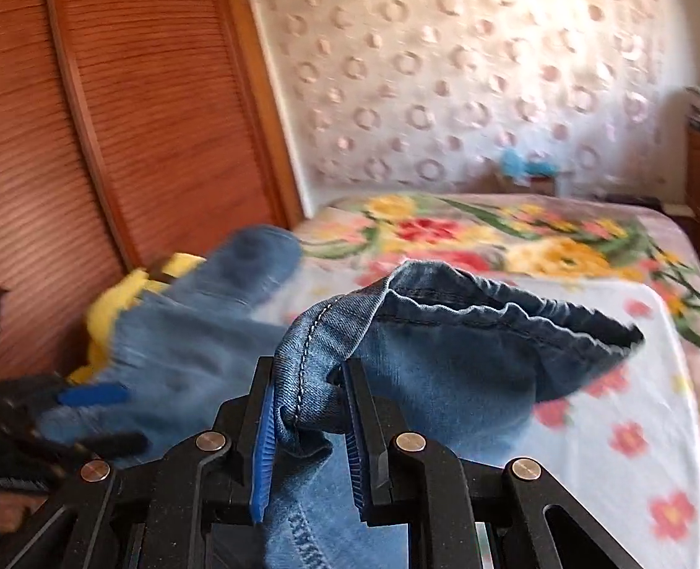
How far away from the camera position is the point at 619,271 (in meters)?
0.843

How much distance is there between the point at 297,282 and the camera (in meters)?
0.552

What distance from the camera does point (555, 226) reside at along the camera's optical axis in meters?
1.122

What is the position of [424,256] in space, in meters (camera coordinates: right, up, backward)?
(0.216, 0.079, -1.107)

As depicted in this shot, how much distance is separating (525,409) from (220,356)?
285mm

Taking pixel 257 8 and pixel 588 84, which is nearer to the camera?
pixel 588 84

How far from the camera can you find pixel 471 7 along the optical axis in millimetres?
1492

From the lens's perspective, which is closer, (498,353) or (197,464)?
(197,464)

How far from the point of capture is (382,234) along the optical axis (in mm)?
1284

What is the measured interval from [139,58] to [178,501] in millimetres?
1212

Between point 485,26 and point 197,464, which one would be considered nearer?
point 197,464

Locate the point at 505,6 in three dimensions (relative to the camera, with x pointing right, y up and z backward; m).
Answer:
(0.807, 1.334, -1.416)

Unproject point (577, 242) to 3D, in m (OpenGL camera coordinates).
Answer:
(0.684, 0.119, -1.011)

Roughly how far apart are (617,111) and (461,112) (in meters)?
0.854

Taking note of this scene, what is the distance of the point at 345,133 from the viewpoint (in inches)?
85.23

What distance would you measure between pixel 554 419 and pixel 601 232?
1025mm

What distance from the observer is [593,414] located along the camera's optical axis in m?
0.267

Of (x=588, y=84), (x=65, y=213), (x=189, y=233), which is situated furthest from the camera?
(x=588, y=84)

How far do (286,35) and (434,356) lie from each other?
236.6 cm

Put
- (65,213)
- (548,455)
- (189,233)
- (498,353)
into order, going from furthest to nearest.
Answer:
(189,233), (65,213), (548,455), (498,353)

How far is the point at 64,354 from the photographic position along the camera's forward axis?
78.3 cm

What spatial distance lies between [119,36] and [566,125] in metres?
1.933

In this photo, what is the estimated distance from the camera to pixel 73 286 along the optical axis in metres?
0.804
